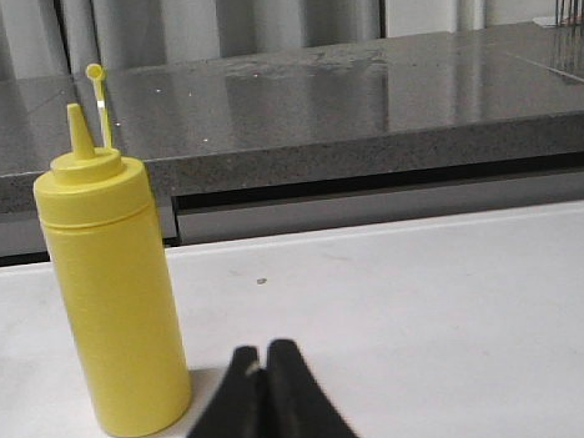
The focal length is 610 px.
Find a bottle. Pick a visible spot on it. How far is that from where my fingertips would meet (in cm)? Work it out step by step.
Where the fingertips would meet: pixel (279, 390), depth ~ 11.7 cm
Bottle: pixel (96, 210), depth ~ 31.4 cm
Ahead = object depth - fingertip depth = 31.4 - 11.7 = 19.7 cm
Right of the fingertips ~ -8.8 cm
Down from the fingertips ~ -3.8 cm
Distance = sqrt(ahead**2 + right**2 + down**2) = sqrt(19.7**2 + (-8.8)**2 + (-3.8)**2) = 21.9 cm
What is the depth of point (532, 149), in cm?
58.5
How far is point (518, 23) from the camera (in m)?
1.105
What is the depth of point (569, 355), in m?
0.405
